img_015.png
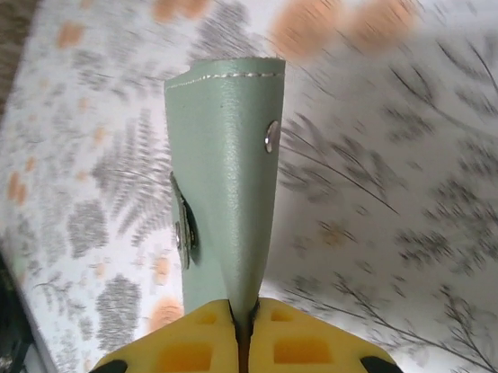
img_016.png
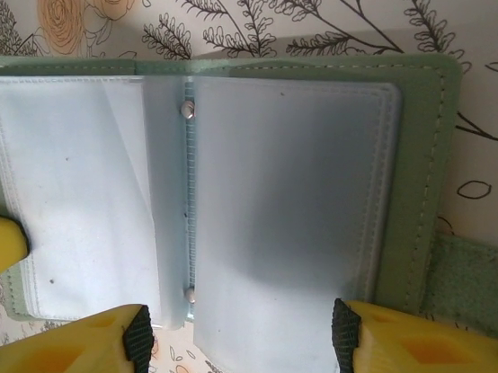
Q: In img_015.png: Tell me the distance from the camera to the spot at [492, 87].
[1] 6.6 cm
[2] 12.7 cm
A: [2]
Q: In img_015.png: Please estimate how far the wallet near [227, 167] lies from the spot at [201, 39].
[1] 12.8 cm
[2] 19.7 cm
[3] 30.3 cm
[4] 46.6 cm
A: [2]
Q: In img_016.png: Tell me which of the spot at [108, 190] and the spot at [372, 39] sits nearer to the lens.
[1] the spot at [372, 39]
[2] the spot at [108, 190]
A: [1]
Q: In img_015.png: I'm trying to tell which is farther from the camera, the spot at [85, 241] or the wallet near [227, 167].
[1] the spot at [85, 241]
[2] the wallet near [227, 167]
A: [1]
